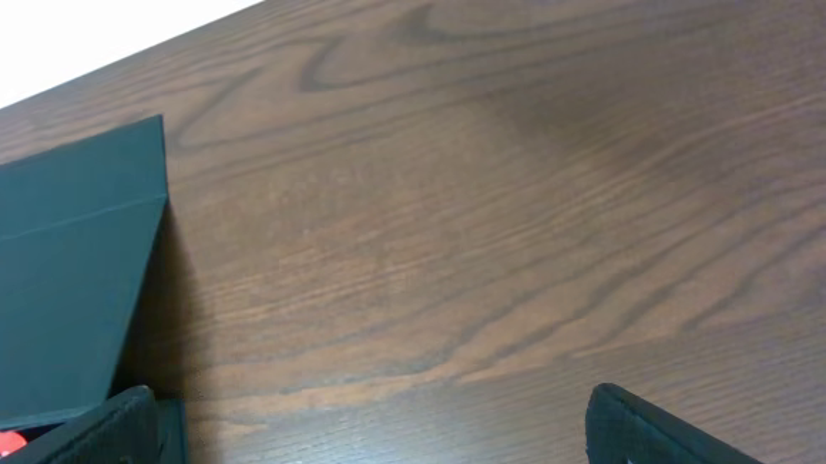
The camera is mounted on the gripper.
**Does the TCP fall short of the lid @ <17, 355> after 8.7 cm along its heading?**
Yep

**Is the lid @ <17, 355> on the left or right of the gripper as seen in the photo?**
Left

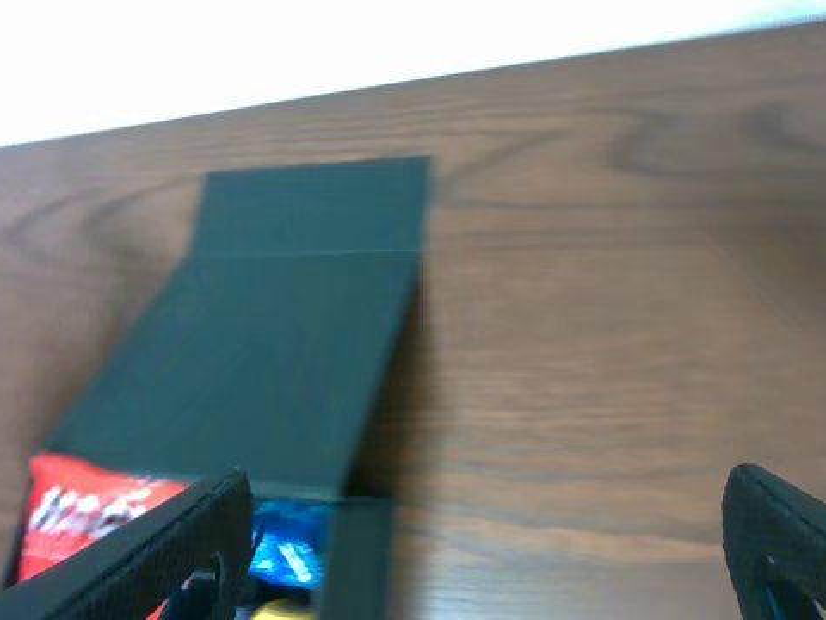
**Does the TCP fall short of the lid @ <238, 381> after 9.4 cm along its heading?**
Yep

**Is the blue packet @ <288, 522> on the left or right of the gripper as seen in the photo?**
Left

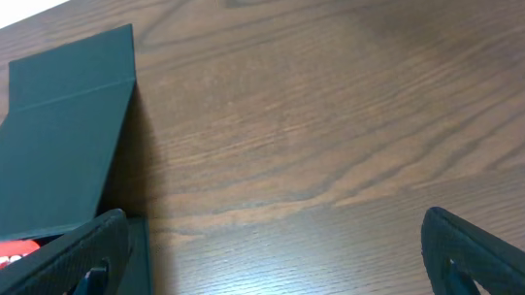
**Does the TCP fall short of the lid @ <33, 188> after 10 cm along its heading?**
Yep

**Is the lid @ <33, 188> on the left or right of the gripper as seen in the photo?**
Left

